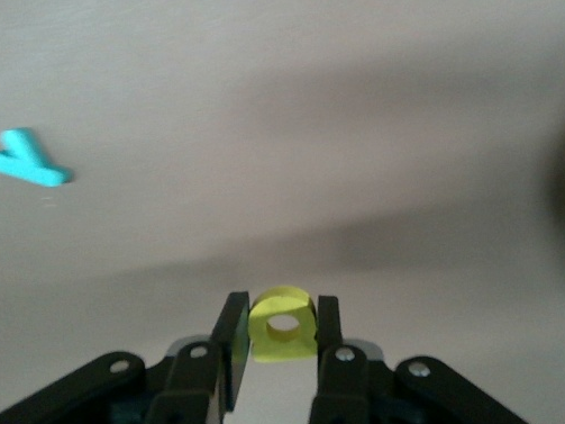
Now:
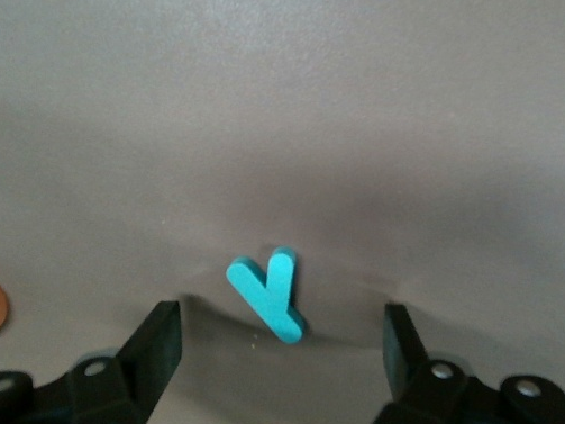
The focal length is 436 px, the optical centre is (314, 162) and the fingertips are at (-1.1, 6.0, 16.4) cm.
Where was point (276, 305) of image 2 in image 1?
[31, 165]
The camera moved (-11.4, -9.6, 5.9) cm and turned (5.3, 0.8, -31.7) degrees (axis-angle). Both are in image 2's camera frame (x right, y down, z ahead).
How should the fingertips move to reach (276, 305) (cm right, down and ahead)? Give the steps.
In image 1: (31, 165)
Lens distortion: small
Corrected for the turn = (31, 165) rotated by (-5.3, -0.8, 31.7) degrees = (56, 53)
Disparity in y = 53 - 305 = -252 px
Pixels from centre = 53 - 162 = -109 px
Depth = (focal length * move down - pixels from centre * move ahead) / disparity = (436 * (-9.6) - (-109) * 5.9) / (-252) = (-4185.6 - (-643.1)) / (-252) = -3542.5 / (-252) = 14.1 cm
Right of the camera = (x - centre x) * depth / focal length = (276 - 314) * 14.1 / 436 = -1.2 cm
Down from the camera = (y - centre y) * depth / focal length = (305 - 162) * 14.1 / 436 = 4.6 cm
Offset = (right, down, depth) - fingertips = (-1.2, 4.6, 14.1) - (-1.1, 6.0, 16.4) = (-0.1, -1.4, -2.3) cm
Between the fingers? maybe
